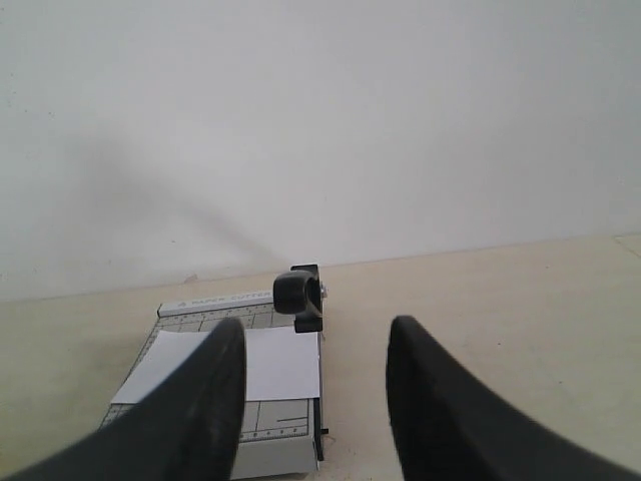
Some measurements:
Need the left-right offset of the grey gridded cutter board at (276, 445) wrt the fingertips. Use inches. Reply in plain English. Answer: The left/right displacement of the grey gridded cutter board at (276, 445) relative to the tool tip is 1.1 inches to the left.
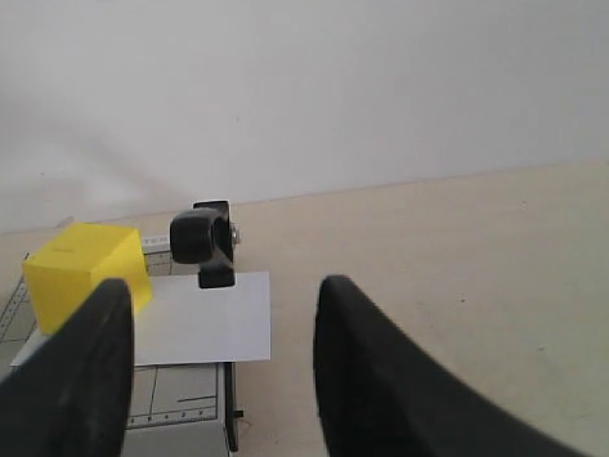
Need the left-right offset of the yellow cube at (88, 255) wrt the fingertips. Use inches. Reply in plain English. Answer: The left/right displacement of the yellow cube at (88, 255) relative to the tool tip is 3.7 inches to the left.
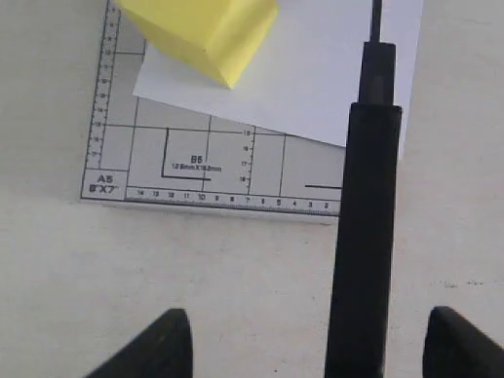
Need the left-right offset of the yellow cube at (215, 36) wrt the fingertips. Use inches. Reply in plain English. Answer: The left/right displacement of the yellow cube at (215, 36) relative to the tool tip is 1.9 inches to the left.
